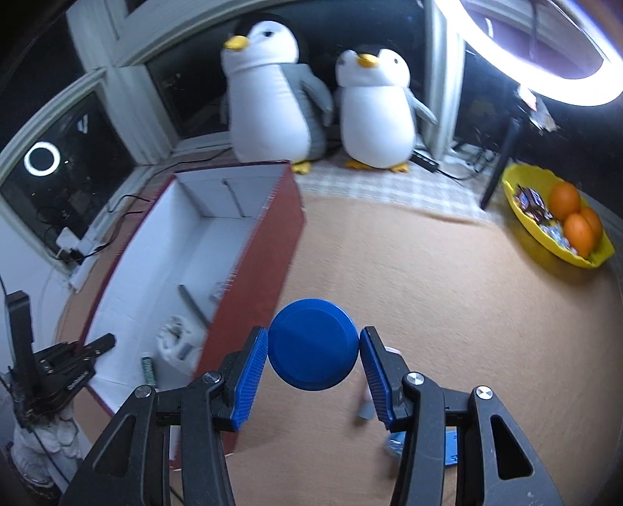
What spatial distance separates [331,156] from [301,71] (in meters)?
0.175

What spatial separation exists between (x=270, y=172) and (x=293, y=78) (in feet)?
0.587

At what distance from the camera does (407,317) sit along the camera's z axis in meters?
0.245

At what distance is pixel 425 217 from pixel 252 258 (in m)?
0.246

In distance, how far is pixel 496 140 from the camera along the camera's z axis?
0.261 meters

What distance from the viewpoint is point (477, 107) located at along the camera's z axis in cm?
27.7

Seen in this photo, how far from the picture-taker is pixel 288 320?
0.111 meters

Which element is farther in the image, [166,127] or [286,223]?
[166,127]

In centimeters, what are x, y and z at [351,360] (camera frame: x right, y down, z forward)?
(1.8, 4.1, 10.4)

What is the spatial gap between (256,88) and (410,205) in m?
0.295

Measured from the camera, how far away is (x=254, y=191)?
30.2cm

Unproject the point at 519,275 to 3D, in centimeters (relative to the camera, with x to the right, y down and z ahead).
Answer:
(28.5, 0.7, 24.0)

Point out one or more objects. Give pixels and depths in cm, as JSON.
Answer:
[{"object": "smooth round blue lid", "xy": [312, 350], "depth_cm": 10.5}]

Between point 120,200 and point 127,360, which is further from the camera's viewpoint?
point 120,200

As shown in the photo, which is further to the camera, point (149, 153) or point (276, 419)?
point (149, 153)

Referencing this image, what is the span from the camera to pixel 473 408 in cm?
5.5

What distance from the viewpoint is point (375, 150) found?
1.093ft

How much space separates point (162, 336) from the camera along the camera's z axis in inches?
8.81
